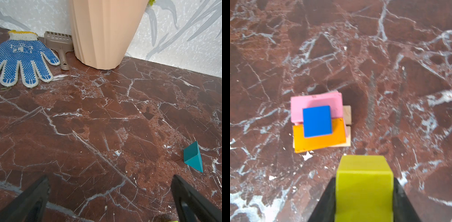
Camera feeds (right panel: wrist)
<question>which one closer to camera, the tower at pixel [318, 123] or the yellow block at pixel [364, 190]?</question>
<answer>yellow block</answer>
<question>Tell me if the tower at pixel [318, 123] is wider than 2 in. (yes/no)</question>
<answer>yes</answer>
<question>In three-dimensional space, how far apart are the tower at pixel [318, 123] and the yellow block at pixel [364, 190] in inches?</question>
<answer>4.0</answer>
